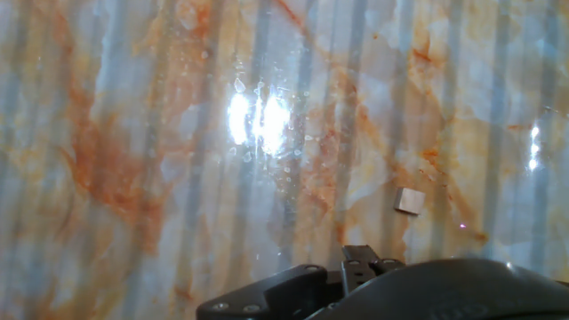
Input: Please work out how wide the small block is. Measure in millimetres. Return JSON.
Output: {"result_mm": 23}
